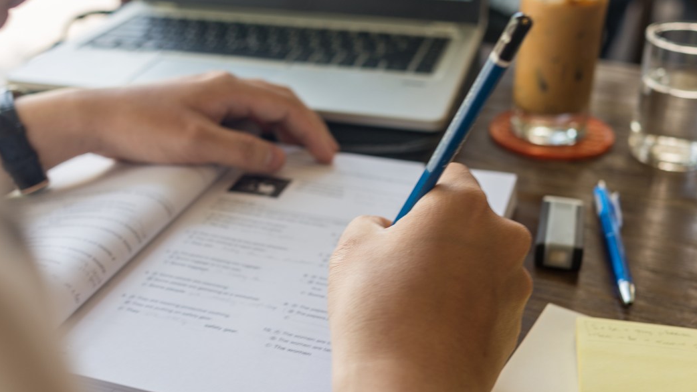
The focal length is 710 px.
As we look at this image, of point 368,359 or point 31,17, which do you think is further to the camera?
point 31,17

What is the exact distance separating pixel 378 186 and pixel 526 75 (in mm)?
225

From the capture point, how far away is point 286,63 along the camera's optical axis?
2.92 feet

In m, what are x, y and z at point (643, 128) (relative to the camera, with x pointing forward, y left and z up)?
(0.73, -0.30, 0.07)

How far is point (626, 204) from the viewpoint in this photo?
0.67m

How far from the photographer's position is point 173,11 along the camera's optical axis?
1.04 meters

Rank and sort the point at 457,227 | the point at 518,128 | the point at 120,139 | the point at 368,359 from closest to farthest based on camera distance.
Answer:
the point at 368,359 < the point at 457,227 < the point at 120,139 < the point at 518,128

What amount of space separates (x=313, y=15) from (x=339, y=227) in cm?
52

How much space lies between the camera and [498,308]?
16.9 inches

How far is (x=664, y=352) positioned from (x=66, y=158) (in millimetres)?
538

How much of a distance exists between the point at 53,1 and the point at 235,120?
8.00 ft

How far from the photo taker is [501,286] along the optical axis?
44 centimetres

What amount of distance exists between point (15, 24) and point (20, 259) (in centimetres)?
281

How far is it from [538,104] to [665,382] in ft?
1.30

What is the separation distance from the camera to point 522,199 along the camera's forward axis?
0.67 m

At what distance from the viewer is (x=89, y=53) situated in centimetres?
92

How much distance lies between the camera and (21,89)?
86 centimetres

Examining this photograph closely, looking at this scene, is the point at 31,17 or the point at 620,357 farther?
the point at 31,17

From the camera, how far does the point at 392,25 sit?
3.22ft

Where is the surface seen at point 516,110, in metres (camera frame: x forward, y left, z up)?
(0.79, -0.19, 0.10)

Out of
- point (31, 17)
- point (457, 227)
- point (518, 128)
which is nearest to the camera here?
point (457, 227)

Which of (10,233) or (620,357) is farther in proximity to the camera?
(620,357)

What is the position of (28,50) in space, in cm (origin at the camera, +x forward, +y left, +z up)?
(246, 112, 51)
